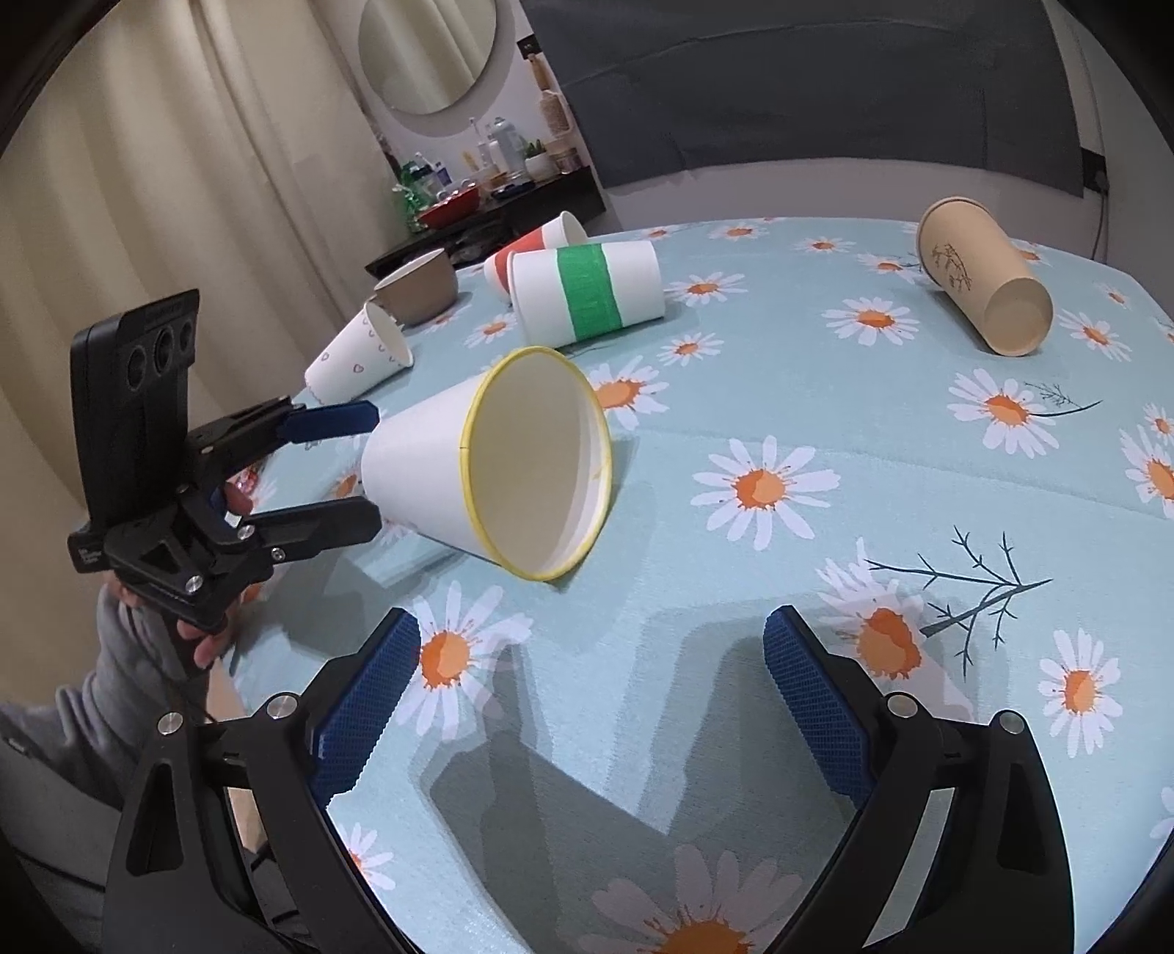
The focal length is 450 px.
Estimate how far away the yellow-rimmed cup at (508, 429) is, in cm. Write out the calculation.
True span ≈ 7.1 cm
Edge pixels: (457, 548), (543, 348)
Span in pixels = √((543 - 457)² + (548 - 348)²) = 218 px
Depth = focal length × true span / span in pixels = 450 × 7.1 / 218 = 14.7 cm
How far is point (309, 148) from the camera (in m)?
0.848
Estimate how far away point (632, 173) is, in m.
0.886
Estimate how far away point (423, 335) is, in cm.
45.2
